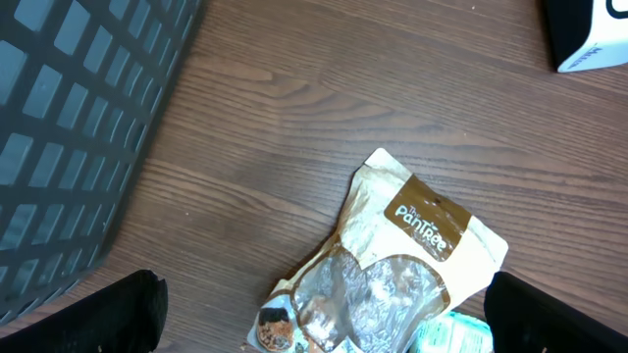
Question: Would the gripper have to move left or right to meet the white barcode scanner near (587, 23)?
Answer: right

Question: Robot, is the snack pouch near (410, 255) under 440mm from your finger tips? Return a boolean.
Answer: true

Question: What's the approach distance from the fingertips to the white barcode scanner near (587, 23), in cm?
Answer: 25.8

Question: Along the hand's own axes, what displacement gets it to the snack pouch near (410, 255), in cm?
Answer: 8.6 right / 11.7 down / 15.5 forward

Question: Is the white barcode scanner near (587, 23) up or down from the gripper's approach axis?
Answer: up

